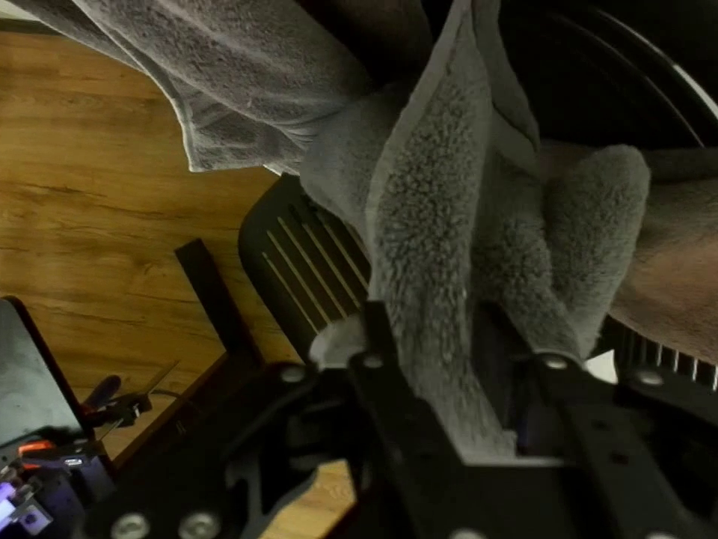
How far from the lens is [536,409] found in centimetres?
12.2

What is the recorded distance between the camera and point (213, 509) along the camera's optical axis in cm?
8.2

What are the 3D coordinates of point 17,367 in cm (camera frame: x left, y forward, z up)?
(39.4, 61.9, -11.3)

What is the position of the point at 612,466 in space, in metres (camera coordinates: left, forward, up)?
(-0.040, 0.087, -0.031)

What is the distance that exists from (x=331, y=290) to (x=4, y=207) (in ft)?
3.563

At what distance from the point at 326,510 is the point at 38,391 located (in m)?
0.933

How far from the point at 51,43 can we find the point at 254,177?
0.606 metres

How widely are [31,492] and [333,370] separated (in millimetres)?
644

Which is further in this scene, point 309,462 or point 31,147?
point 31,147

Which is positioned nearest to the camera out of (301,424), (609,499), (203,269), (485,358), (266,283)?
(609,499)

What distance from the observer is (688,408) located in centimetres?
11.2

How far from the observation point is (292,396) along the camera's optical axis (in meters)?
0.111

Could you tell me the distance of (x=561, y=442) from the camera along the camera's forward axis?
104 millimetres

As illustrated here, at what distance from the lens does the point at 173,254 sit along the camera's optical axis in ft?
4.513

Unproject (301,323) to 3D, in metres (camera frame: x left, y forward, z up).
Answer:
(0.088, 0.839, -0.083)

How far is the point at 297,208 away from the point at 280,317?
6.68 inches

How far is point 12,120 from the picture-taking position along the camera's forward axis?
1.372 meters

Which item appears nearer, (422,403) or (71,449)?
(422,403)

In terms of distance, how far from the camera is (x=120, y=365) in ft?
4.737

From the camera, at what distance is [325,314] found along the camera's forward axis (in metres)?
0.831

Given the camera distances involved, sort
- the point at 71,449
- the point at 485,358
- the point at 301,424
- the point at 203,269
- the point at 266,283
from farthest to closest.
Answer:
the point at 203,269
the point at 266,283
the point at 71,449
the point at 485,358
the point at 301,424

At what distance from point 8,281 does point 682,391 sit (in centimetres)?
166.7

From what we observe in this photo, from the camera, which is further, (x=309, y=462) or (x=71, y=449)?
(x=71, y=449)
